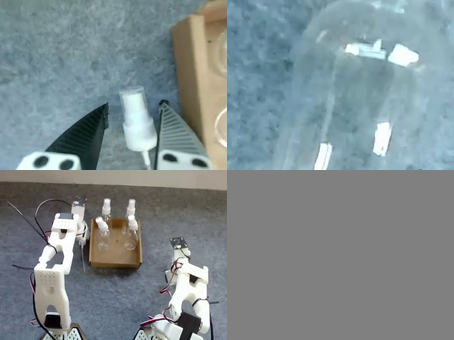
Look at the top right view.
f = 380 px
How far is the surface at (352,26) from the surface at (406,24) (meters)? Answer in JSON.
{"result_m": 0.018}
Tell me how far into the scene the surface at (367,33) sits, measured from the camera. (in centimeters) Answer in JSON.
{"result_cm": 11.7}
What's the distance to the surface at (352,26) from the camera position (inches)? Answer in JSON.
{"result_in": 4.7}
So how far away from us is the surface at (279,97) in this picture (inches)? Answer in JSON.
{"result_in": 4.9}
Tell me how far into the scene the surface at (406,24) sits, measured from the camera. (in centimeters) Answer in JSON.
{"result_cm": 12.3}
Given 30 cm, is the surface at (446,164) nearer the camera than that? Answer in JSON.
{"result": true}
